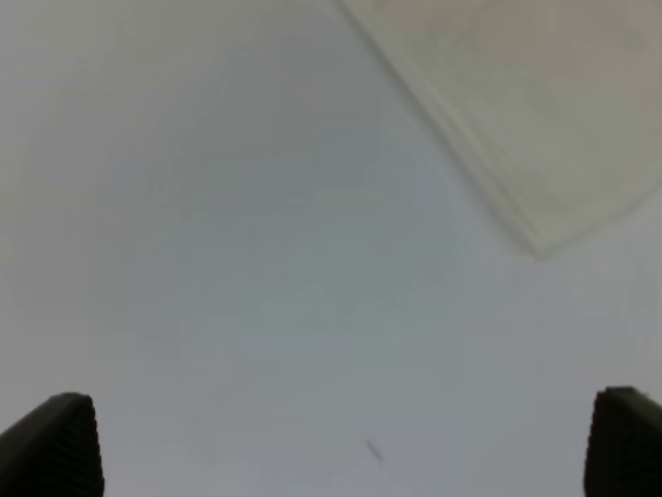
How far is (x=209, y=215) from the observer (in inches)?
10.21

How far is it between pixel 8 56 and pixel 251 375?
0.473 ft

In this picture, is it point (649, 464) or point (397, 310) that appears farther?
point (397, 310)

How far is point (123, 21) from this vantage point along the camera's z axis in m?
0.25

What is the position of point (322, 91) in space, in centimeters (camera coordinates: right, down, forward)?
(-0.3, -5.5, 24.8)

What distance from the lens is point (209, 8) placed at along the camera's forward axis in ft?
0.80

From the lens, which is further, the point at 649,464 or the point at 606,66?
the point at 606,66

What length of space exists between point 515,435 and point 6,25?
0.777ft

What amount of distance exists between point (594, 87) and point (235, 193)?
12.8 centimetres

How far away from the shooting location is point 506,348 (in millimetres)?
264

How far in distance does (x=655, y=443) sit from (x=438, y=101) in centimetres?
16.5

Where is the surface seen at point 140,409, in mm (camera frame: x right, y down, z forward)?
(-74, 62, 276)

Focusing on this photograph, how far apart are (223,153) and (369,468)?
13.2 cm

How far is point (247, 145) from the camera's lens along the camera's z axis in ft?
0.83

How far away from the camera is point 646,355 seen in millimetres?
261

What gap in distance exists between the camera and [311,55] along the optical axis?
0.25 metres

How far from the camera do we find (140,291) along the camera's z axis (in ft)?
0.87

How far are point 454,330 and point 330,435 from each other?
63 millimetres

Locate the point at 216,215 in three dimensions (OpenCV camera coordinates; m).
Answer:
(-0.042, -0.012, 0.259)

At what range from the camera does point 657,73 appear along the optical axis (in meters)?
0.24

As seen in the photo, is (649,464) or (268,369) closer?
(649,464)
